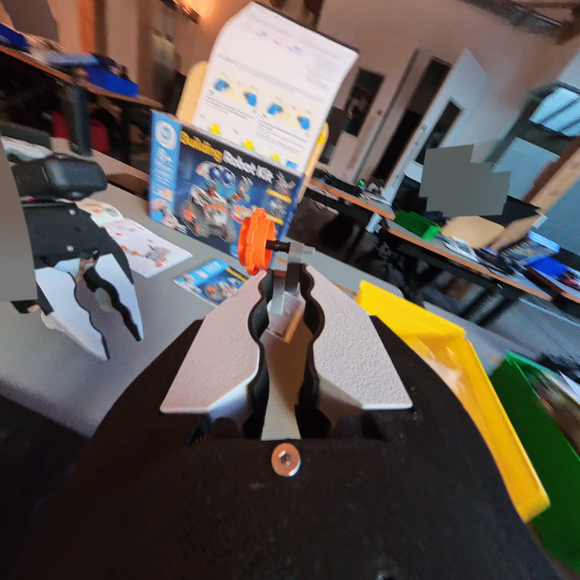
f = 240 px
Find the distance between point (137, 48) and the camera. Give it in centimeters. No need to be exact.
496 centimeters.
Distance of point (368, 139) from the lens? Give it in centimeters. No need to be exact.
379 centimeters.
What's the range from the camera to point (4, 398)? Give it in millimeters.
217 millimeters.
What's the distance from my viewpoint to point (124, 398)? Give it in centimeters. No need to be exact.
7 centimeters.
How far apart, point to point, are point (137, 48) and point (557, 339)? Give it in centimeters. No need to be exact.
872 centimeters.
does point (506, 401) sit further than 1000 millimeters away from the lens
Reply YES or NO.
NO.
